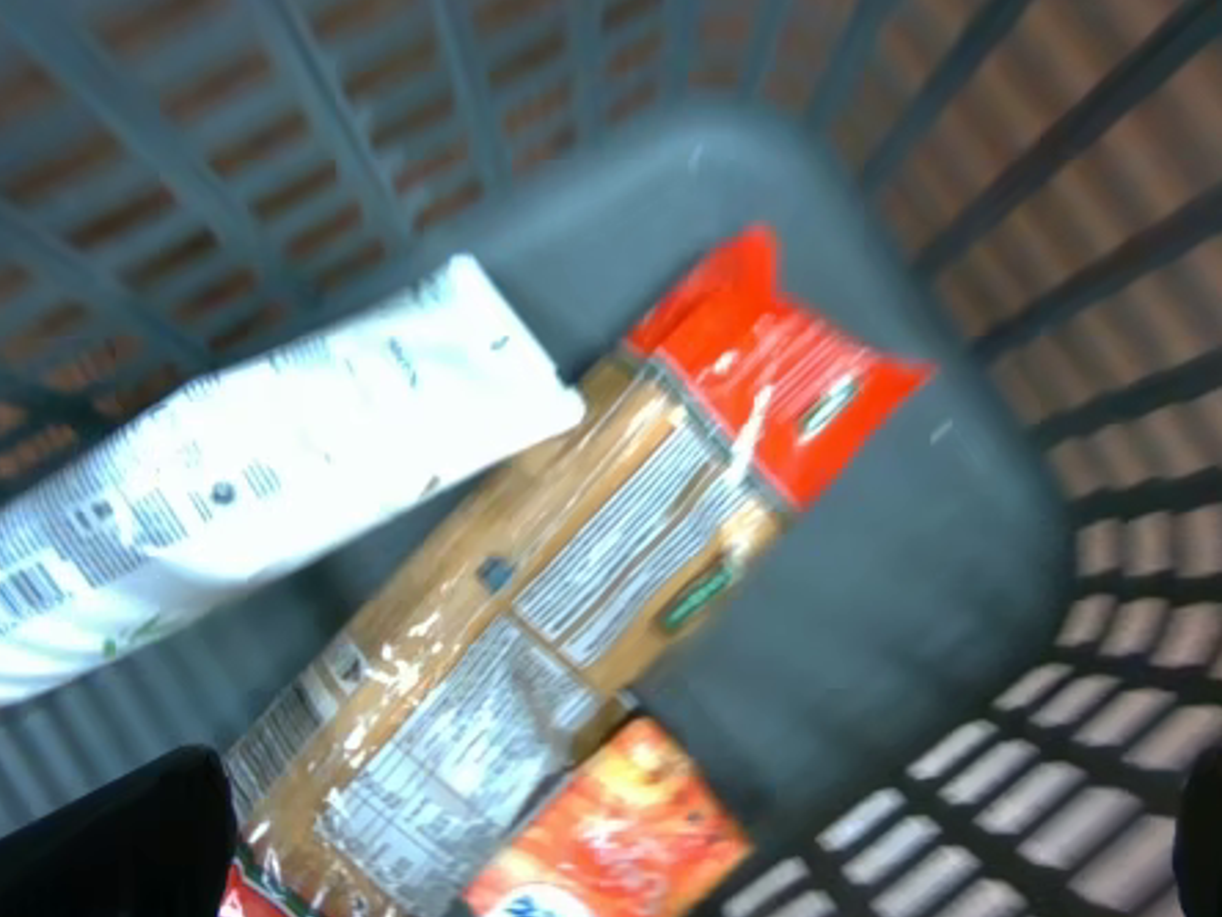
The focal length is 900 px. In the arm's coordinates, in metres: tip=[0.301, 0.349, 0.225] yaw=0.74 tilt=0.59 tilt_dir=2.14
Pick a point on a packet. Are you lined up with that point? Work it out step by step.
Packet: pixel (606, 538)
Going straight down, the gripper lands at: (621, 664)
Offset right in the picture ≈ -0.005 m
Offset up in the picture ≈ 0.038 m
Picture right, in the arm's axes = (cos(yaw), sin(yaw)) = (cos(0.74), sin(0.74)) = (0.738, 0.674)
Picture up, in the arm's axes = (-sin(yaw), cos(yaw)) = (-0.674, 0.738)
Move = offset right × picture right + offset up × picture up = -0.005 × (0.738, 0.674) + 0.038 × (-0.674, 0.738) = (-0.029, 0.025) m
New position = tip + move = (0.301, 0.349) + (-0.029, 0.025) = (0.272, 0.374) m
Distance to move = √((-0.029)² + 0.025²) = 0.038 m
Lined up (within 0.02 m)? 0.038 ≥ 0.02, so no
